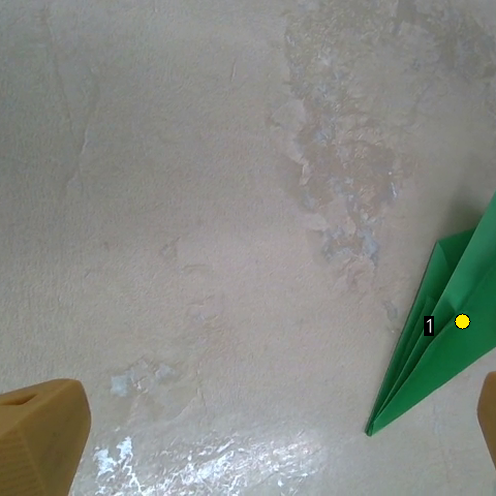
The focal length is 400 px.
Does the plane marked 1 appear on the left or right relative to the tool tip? Right.
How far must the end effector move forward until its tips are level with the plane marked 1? 15.1 cm.
